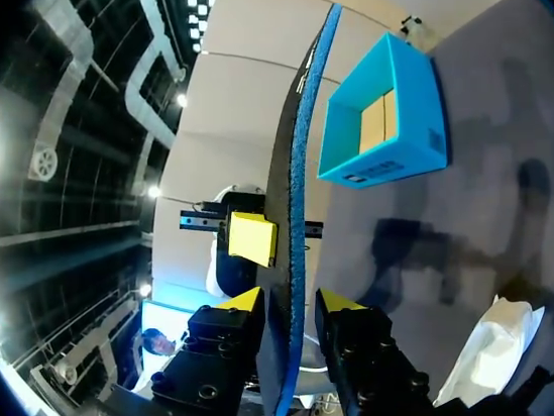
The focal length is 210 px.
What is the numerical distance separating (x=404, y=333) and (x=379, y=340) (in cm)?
39.3

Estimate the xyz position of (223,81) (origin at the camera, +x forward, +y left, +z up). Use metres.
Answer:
(1.670, 0.510, 1.165)

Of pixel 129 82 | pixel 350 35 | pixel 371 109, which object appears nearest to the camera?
pixel 371 109

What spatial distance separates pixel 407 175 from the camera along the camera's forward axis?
0.411 m

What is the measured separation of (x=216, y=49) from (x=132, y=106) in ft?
10.639

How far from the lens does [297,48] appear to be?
155.1 centimetres

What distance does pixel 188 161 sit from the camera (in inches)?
69.30

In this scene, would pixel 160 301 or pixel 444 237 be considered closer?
pixel 444 237

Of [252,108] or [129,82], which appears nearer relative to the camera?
[252,108]

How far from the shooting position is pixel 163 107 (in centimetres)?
462.8

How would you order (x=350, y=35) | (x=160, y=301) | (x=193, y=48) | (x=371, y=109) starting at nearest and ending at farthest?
1. (x=371, y=109)
2. (x=350, y=35)
3. (x=160, y=301)
4. (x=193, y=48)

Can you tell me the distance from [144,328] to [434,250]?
2005 millimetres

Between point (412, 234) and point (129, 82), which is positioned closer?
point (412, 234)

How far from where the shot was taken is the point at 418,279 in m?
0.334

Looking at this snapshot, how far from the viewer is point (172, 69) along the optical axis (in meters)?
4.114

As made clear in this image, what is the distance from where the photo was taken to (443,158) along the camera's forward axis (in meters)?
0.299

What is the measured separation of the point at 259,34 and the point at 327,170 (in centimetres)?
168.6

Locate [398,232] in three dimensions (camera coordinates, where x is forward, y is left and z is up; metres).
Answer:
(0.427, -0.276, -0.056)

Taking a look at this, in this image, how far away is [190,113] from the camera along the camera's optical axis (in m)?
1.733

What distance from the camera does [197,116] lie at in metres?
1.749

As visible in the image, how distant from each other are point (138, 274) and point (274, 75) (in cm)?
585.2

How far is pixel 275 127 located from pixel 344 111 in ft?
4.140

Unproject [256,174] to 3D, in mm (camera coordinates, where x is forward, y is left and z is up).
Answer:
(1843, 178, 296)
